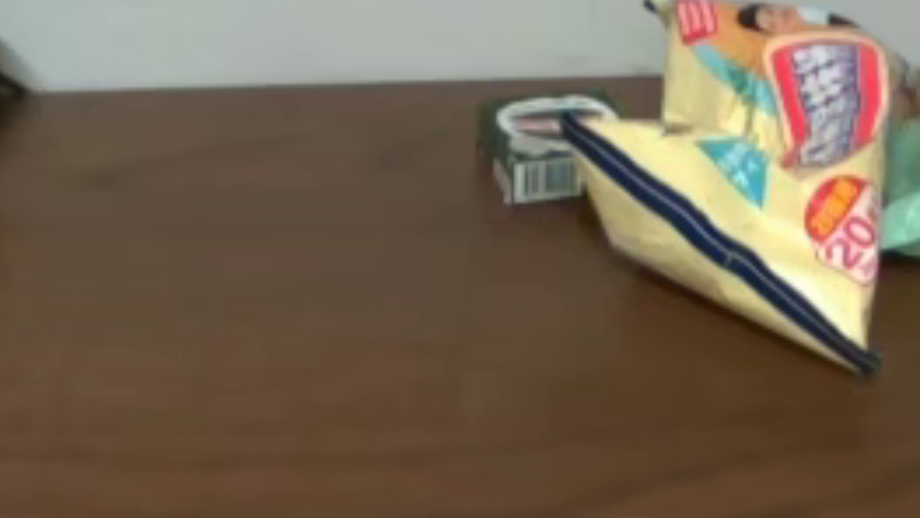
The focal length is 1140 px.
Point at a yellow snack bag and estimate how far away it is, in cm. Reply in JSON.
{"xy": [739, 187], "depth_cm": 39.9}
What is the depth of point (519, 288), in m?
0.441
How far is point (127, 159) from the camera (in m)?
0.549
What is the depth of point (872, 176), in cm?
39.1
